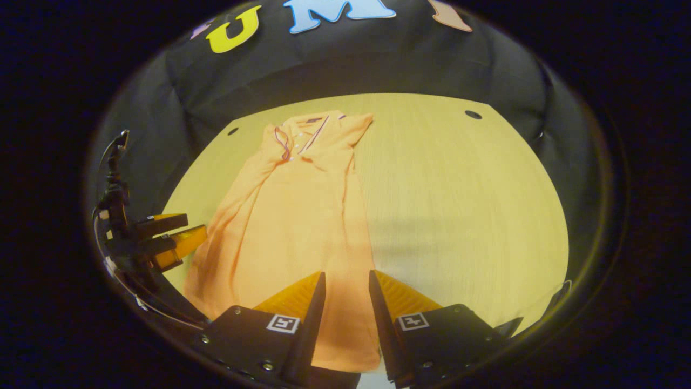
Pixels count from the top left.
<question>How far back is the surface at (371, 124) relative to the surface at (485, 216), as seen by the camera?</question>
<answer>Depth difference is 182 mm.</answer>
<question>If I drew a straight line from the surface at (291, 143) to the surface at (371, 124), how long would it be?</question>
<answer>~192 mm</answer>
<question>How far does the camera sit from the surface at (261, 220)?</question>
<answer>249 mm, roughly.</answer>
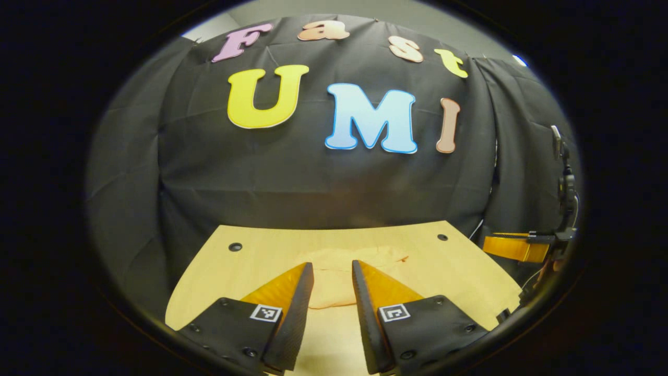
<question>If I drew a straight line from the surface at (438, 216) to the surface at (413, 282), how long would it be?</question>
<answer>~579 mm</answer>
<question>How far does the camera sit from the surface at (434, 206)?</question>
<answer>808 mm, roughly.</answer>
